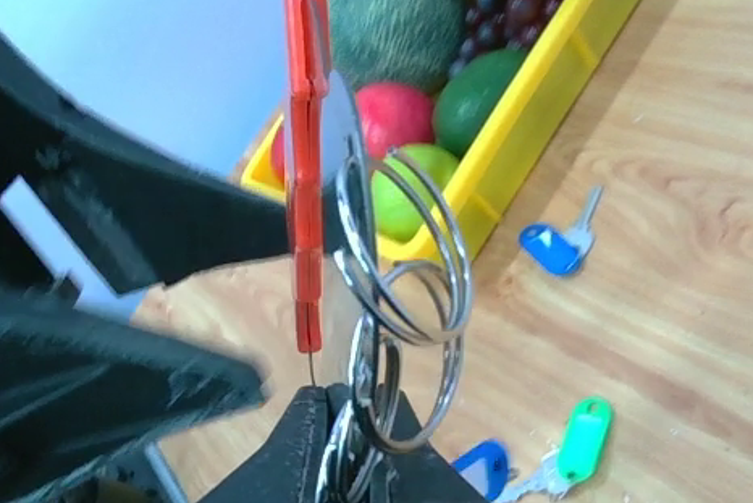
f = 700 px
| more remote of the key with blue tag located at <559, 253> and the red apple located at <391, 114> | the red apple |
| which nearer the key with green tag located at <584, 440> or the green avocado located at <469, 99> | the key with green tag |
